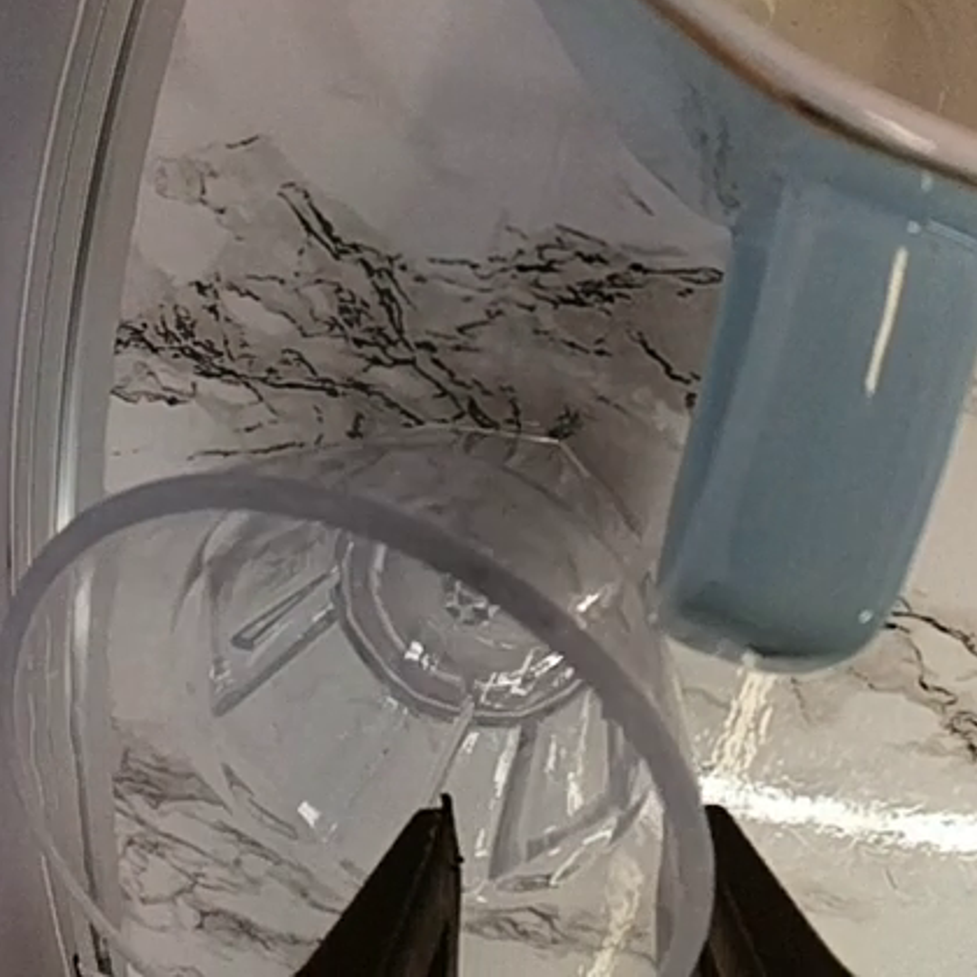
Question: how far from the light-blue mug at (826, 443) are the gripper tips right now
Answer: Roughly 7.2 centimetres.

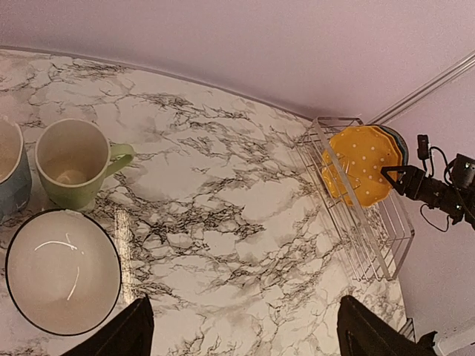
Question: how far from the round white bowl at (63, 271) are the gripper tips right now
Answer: Roughly 24.4 centimetres.

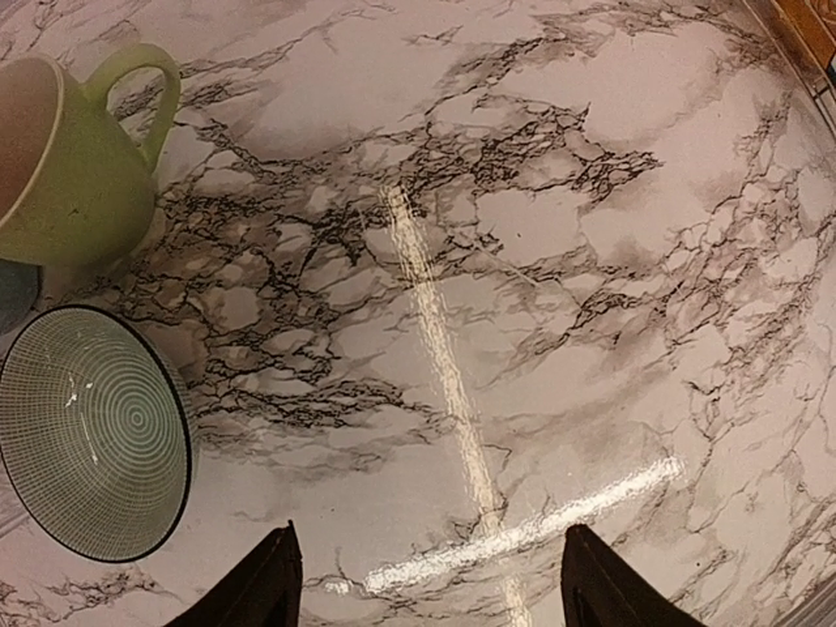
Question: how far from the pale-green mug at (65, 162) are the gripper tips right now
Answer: Roughly 17.0 centimetres.

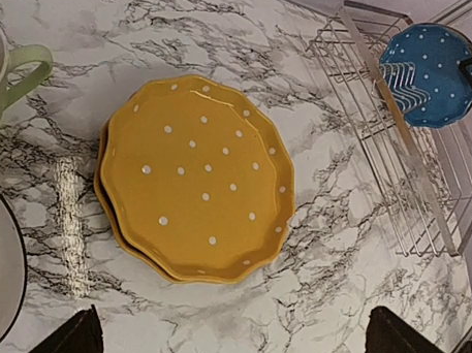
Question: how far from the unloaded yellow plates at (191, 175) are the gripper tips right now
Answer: Roughly 22.3 centimetres.

